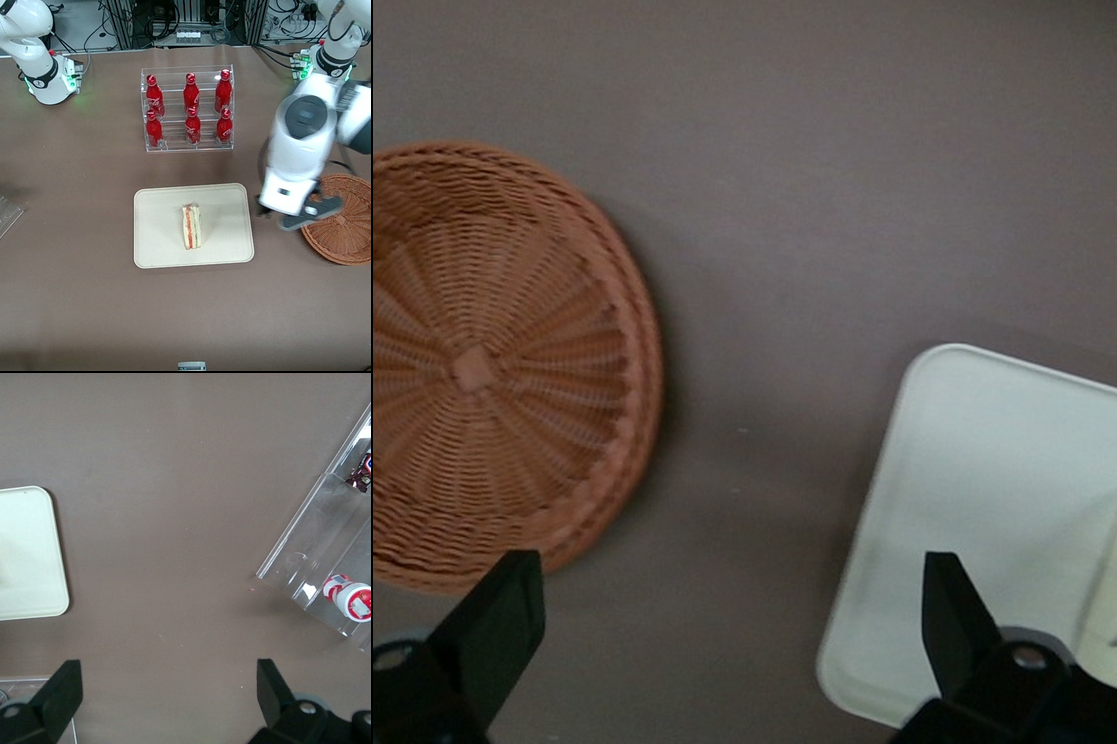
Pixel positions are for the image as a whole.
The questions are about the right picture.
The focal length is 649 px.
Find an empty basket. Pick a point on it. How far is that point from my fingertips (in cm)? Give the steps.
Where the fingertips would meet: at (738, 559), depth ≈ 16.3 cm
Empty basket: at (448, 362), depth ≈ 45.8 cm
Forward = object depth − fingertip depth = 45.8 − 16.3 = 29.5 cm
Right of the fingertips ≈ -22.8 cm
Down from the fingertips ≈ -4.5 cm
Total distance = √(forward² + right² + down²) = √(29.5² + (-22.8)² + (-4.5)²) = 37.6 cm
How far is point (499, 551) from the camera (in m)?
0.437
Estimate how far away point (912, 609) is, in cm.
44.1
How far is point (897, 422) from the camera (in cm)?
43.6
